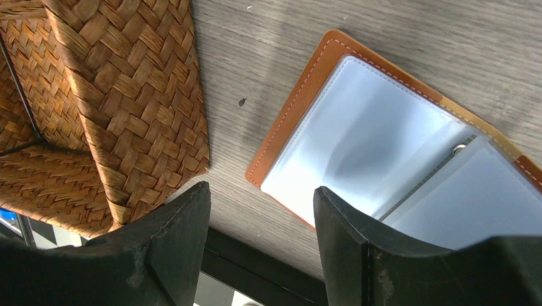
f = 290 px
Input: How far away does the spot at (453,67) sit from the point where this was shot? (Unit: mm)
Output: around 126 millimetres
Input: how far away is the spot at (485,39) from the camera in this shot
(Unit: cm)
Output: around 11.8 centimetres
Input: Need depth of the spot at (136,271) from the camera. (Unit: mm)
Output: around 64 millimetres
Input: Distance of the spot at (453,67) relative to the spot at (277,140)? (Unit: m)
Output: around 0.094 metres
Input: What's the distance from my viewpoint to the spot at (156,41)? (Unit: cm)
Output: around 14.2 centimetres
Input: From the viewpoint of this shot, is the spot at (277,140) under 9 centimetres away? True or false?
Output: false
